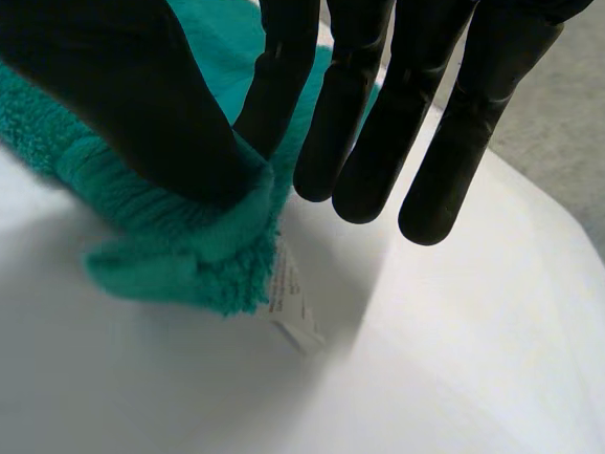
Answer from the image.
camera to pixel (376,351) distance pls roughly 14.4 cm
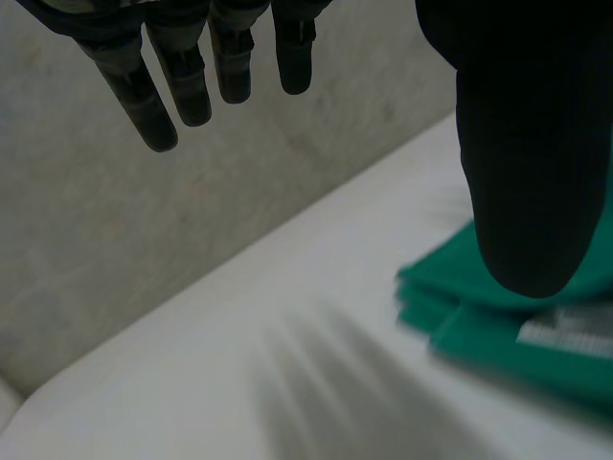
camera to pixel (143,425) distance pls roughly 32.8 cm
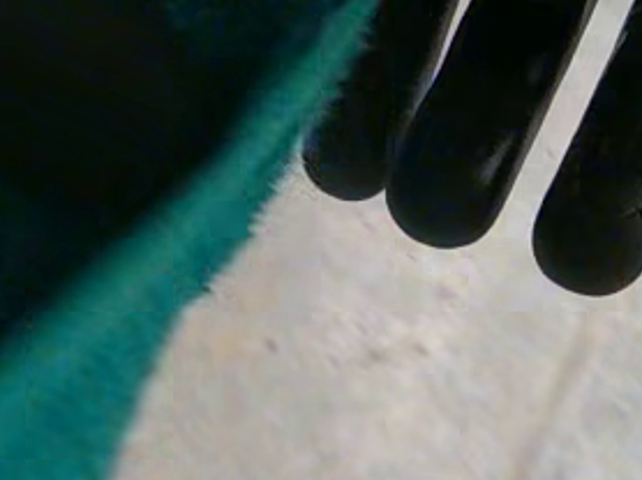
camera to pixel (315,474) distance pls roughly 78.4 cm
